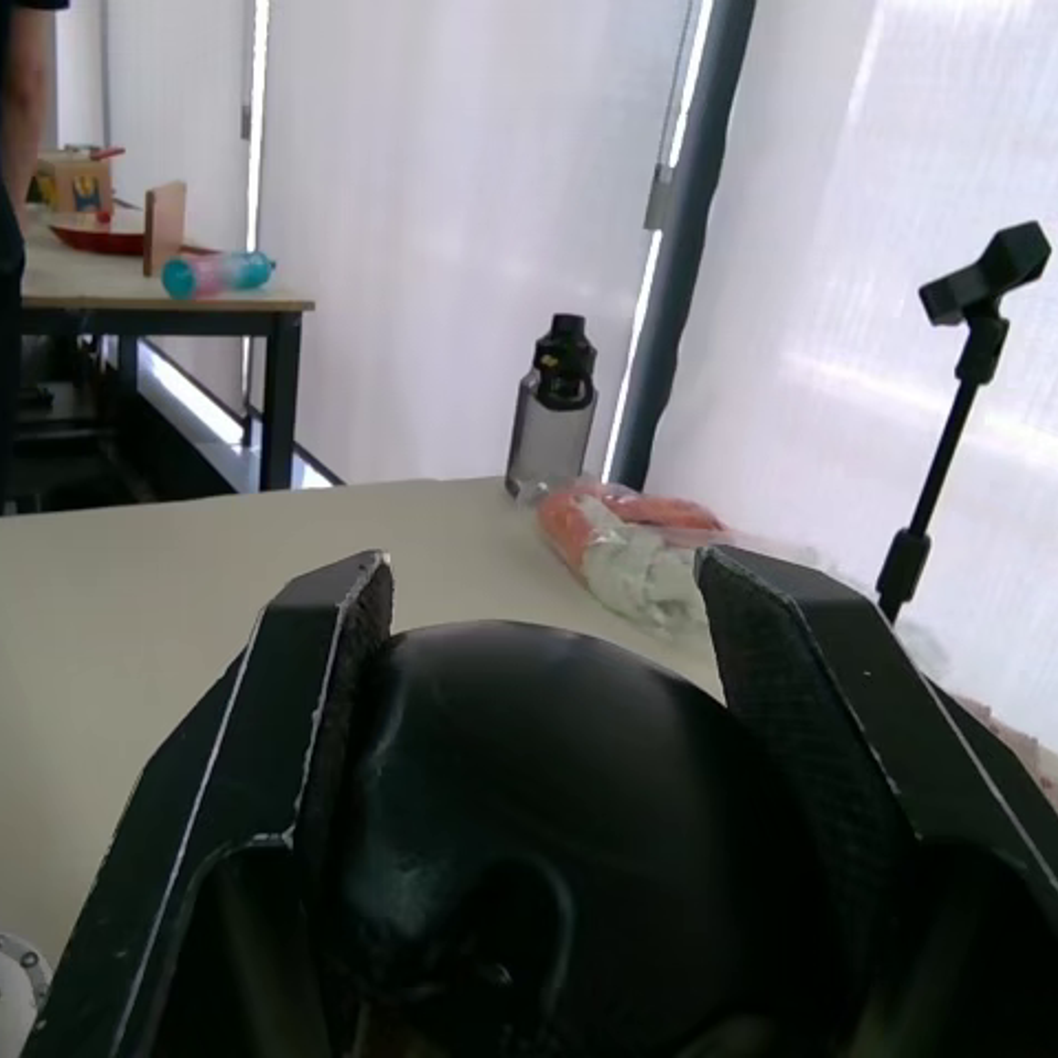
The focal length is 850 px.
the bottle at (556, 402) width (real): 3.4 in
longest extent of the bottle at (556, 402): 7.3 in
